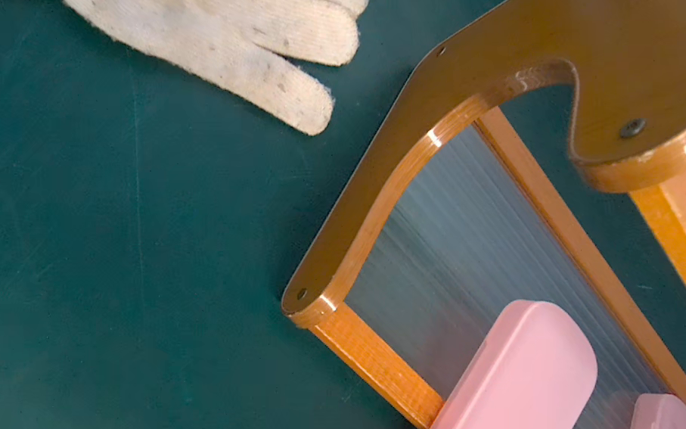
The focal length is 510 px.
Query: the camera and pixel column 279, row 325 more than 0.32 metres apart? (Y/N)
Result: N.
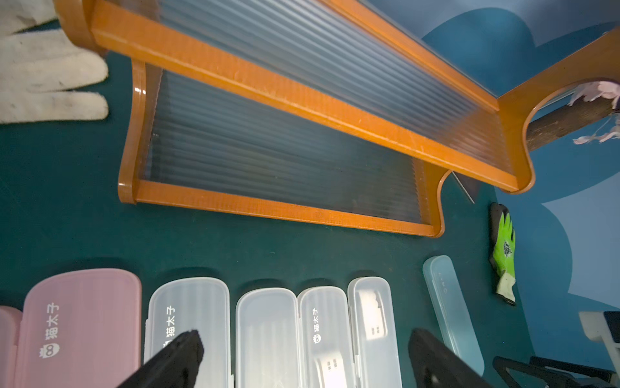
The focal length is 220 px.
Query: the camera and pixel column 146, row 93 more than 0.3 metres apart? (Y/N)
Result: N.
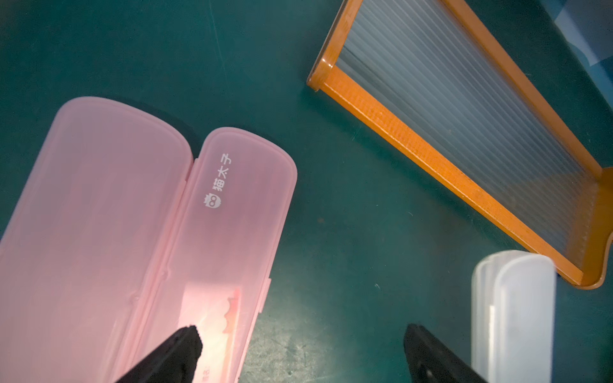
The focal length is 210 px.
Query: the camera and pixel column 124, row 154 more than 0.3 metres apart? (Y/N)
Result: N.
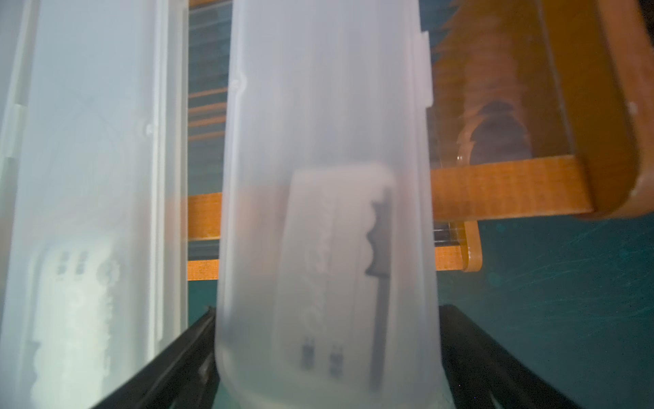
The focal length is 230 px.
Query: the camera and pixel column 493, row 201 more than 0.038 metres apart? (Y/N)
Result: Y.
